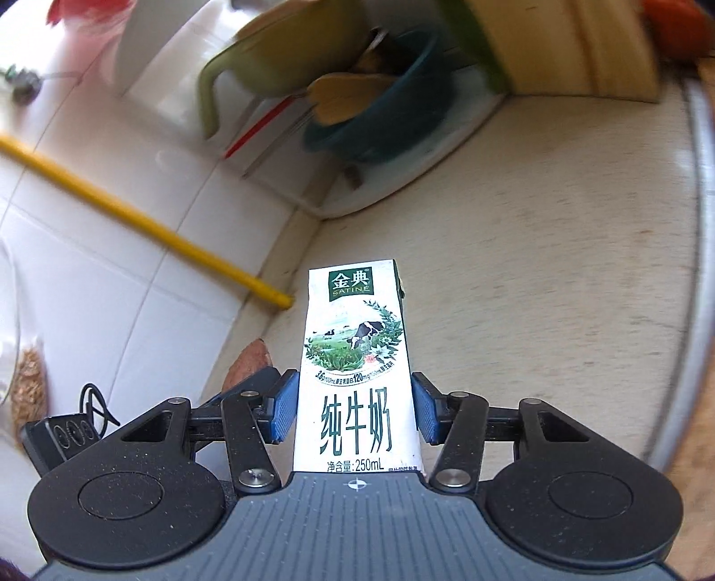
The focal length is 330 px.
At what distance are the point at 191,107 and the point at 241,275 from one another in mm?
226

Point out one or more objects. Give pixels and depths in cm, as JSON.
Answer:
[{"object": "milk carton", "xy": [355, 380], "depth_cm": 11.3}, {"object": "worktop", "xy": [558, 268], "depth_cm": 17.8}]

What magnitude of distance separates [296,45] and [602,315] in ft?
1.04

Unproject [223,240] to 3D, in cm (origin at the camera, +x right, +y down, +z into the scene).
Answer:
(-17.3, -8.1, 39.7)

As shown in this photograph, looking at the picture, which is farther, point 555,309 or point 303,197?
point 303,197

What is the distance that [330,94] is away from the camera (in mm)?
249

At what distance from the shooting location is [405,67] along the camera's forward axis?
0.952 ft

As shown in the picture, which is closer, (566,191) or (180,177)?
(566,191)

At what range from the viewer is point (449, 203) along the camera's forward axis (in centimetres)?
27.5

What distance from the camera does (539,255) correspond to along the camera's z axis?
19.1 cm

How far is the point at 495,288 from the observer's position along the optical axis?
0.21 metres

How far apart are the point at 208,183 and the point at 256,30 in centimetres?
20.6

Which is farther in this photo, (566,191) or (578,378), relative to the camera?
(566,191)

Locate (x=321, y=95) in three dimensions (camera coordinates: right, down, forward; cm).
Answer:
(-3.2, -18.0, 24.6)

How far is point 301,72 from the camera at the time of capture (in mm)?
261

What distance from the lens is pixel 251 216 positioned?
0.41 metres

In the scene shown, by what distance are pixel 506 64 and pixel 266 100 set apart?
0.28m

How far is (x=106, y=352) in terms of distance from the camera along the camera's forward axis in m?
0.34
